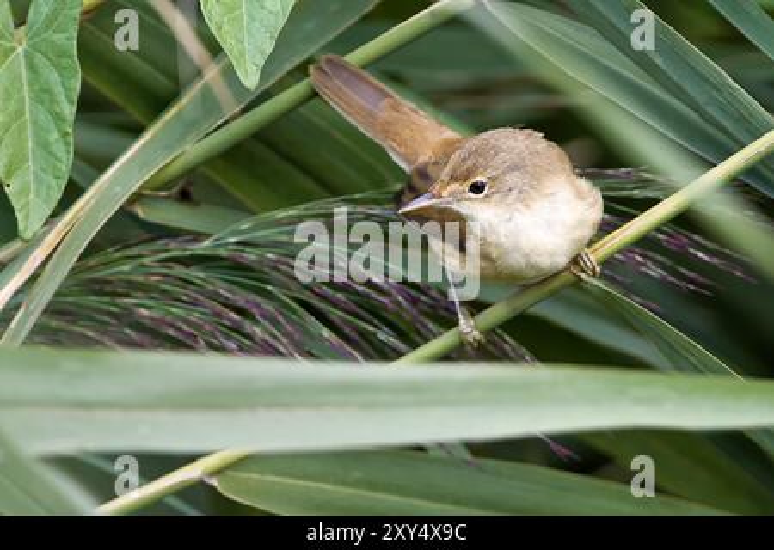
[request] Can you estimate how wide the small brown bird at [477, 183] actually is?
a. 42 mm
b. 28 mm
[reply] a.
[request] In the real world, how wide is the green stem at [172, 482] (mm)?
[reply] 4 mm.
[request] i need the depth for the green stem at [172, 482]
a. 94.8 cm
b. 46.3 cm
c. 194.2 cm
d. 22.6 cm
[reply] b.
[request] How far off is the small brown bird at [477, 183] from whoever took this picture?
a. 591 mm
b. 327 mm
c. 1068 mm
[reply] a.
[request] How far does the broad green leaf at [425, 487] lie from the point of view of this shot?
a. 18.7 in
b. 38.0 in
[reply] a.
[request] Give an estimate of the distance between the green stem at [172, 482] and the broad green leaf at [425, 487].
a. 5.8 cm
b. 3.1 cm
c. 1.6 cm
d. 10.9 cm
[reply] a.
